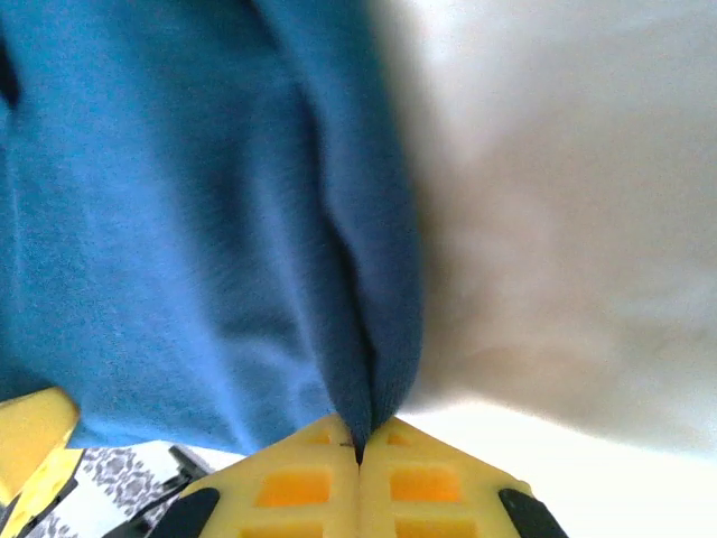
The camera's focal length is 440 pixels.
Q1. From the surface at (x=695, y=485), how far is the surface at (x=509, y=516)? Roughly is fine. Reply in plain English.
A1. Going straight from the surface at (x=695, y=485) to the surface at (x=509, y=516) covers 4 cm.

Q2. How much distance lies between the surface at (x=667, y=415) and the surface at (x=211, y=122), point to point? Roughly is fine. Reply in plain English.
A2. A string stretched from the surface at (x=667, y=415) to the surface at (x=211, y=122) would measure 9 cm.

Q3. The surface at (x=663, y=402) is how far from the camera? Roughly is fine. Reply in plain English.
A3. In this image, the depth of the surface at (x=663, y=402) is roughly 6 cm.

